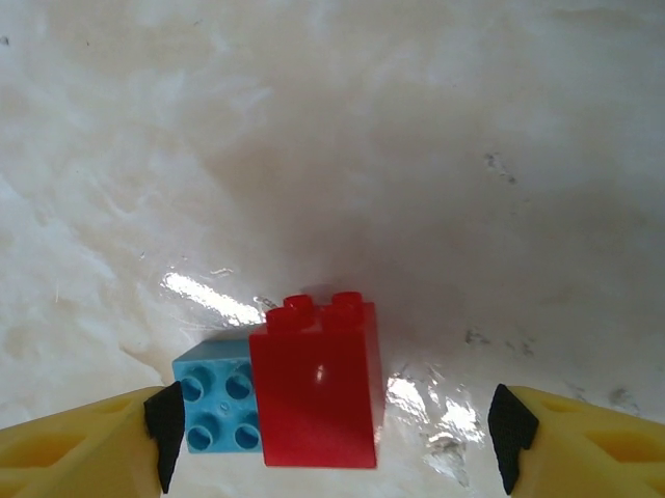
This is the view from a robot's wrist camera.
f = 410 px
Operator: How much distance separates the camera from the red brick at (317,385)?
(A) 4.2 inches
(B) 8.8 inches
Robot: A
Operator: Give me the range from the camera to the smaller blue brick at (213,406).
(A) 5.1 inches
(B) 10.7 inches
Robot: A
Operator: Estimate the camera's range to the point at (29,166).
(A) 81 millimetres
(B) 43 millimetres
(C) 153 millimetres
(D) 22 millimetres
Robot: C
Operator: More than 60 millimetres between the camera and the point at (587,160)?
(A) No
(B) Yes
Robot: B
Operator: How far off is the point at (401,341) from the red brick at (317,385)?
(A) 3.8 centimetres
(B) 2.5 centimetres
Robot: A
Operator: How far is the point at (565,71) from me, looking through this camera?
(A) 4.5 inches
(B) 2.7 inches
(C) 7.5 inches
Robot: A
